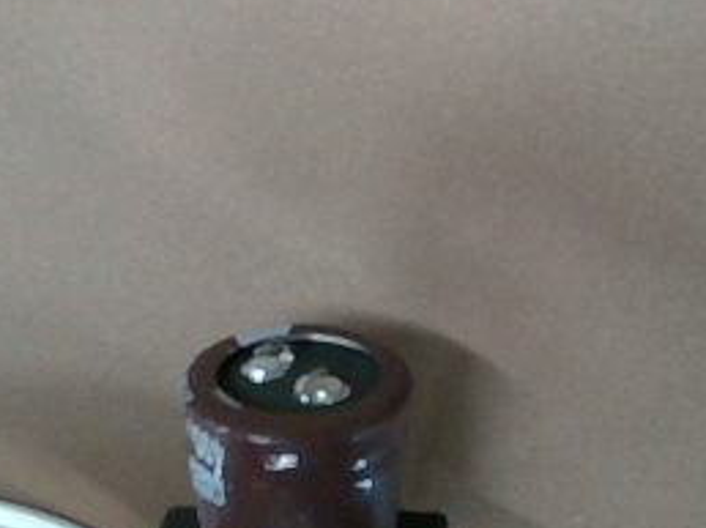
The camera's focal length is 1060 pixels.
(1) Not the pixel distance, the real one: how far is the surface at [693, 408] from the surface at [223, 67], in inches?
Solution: Around 3.4 inches.
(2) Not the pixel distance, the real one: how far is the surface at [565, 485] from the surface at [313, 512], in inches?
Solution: Around 2.0 inches.
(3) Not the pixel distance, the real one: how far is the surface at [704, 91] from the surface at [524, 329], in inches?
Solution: Around 1.7 inches.
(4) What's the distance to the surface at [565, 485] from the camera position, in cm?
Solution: Around 16.4 centimetres.
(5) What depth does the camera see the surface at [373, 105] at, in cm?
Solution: Around 15.5 centimetres.
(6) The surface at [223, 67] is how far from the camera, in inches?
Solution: Around 6.2 inches.
